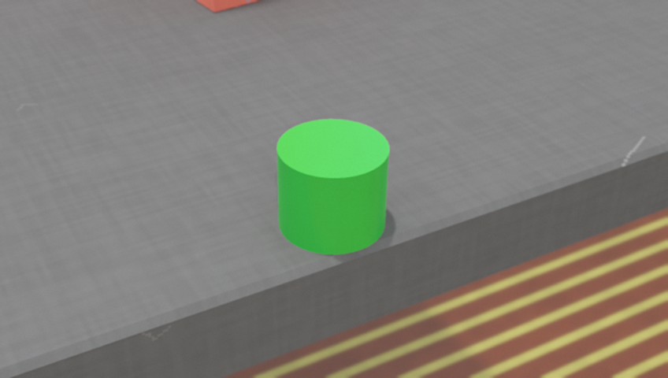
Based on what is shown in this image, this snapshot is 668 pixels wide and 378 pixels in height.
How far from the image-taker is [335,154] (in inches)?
9.94

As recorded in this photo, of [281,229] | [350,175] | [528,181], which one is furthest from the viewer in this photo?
[528,181]

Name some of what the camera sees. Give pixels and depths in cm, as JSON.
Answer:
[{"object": "cylinder", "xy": [332, 186], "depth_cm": 24.4}]

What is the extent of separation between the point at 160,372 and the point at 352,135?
0.273ft

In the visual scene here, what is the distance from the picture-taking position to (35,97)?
1.082ft

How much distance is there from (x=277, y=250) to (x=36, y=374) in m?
0.072

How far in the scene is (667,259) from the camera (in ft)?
5.184

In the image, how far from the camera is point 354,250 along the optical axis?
258mm

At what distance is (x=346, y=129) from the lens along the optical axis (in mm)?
264

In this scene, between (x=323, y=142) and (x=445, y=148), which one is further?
(x=445, y=148)

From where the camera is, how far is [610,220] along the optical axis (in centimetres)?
31.3

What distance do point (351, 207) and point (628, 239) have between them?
57.94 inches

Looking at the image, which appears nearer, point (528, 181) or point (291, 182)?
point (291, 182)

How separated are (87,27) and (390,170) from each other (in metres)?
0.159

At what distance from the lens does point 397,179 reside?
28.9 cm

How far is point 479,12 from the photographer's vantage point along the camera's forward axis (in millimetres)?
399

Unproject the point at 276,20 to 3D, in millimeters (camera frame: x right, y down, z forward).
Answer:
(-24, -71, 388)

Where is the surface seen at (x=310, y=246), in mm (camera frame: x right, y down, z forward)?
(-6, 16, 257)
